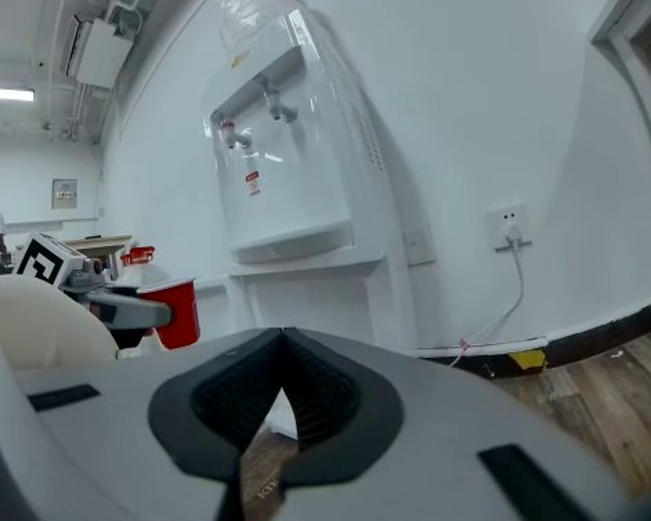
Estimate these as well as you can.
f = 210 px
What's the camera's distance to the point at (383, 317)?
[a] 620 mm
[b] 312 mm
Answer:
[b] 312 mm
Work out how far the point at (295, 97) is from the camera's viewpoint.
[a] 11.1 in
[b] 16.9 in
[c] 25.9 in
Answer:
[a] 11.1 in
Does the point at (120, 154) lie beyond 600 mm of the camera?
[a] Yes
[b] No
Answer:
[a] Yes
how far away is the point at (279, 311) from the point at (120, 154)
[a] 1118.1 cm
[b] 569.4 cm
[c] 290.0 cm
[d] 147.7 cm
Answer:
[c] 290.0 cm
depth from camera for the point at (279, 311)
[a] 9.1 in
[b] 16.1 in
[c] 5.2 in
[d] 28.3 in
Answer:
[b] 16.1 in
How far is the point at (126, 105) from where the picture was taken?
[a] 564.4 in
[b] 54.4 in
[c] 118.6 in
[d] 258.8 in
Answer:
[b] 54.4 in
